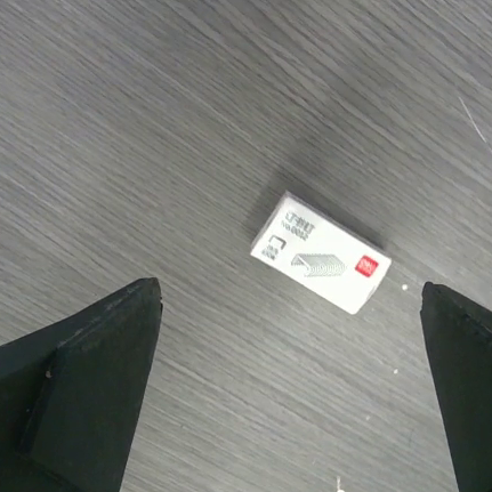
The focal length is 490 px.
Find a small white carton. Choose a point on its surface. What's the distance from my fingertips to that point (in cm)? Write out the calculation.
Where the fingertips would meet: at (287, 292), depth ≈ 14.9 cm
Small white carton: at (303, 244), depth ≈ 21.3 cm
Forward = object depth − fingertip depth = 21.3 − 14.9 = 6.4 cm
Right of the fingertips ≈ 0.5 cm
Down from the fingertips ≈ -1.3 cm
Straight-line distance = √(forward² + right² + down²) = √(6.4² + 0.5² + (-1.3)²) = 6.5 cm
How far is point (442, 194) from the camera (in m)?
0.225
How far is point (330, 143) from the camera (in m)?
0.218
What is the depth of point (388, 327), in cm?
24.2
